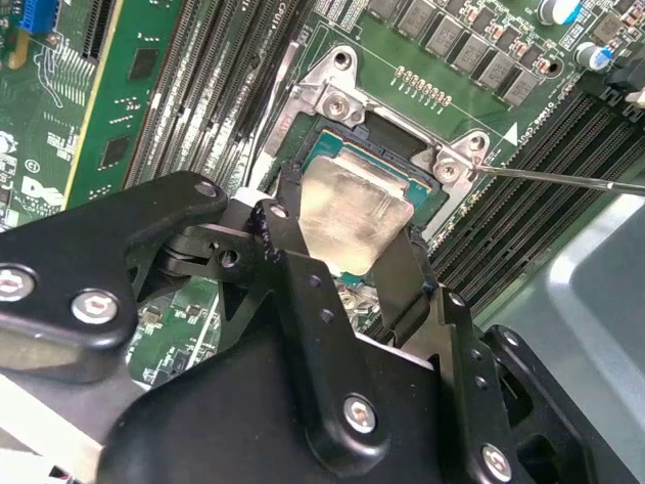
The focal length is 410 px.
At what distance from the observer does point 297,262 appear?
91 mm

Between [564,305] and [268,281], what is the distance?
131 millimetres

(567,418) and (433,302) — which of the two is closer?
(567,418)

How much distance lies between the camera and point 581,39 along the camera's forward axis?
4.99 inches

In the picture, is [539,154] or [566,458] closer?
[566,458]

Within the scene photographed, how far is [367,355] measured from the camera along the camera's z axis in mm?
84

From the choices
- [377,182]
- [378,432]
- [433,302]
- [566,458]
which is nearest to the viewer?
[378,432]

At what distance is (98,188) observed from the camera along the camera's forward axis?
0.432 ft

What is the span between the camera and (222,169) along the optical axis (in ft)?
0.486

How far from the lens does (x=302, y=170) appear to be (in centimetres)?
14.3

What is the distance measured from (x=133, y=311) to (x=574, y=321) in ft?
0.517

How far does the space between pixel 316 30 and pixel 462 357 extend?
0.103 m

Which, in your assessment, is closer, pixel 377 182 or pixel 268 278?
pixel 268 278

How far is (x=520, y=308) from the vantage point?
0.589 ft

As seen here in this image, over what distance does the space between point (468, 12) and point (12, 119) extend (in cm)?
15.5

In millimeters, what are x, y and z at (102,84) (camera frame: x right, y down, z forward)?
(-57, -41, 103)

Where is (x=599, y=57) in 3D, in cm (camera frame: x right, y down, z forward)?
(8.5, -5.6, 12.3)

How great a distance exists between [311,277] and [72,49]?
0.365ft

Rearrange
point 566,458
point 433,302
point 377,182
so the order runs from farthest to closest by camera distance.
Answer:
1. point 377,182
2. point 433,302
3. point 566,458

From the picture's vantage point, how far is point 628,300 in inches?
5.59

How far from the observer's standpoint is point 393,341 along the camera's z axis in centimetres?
12.5

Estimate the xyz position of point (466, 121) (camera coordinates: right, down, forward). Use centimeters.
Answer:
(5.0, -4.2, 14.0)

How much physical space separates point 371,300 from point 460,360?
0.298 feet
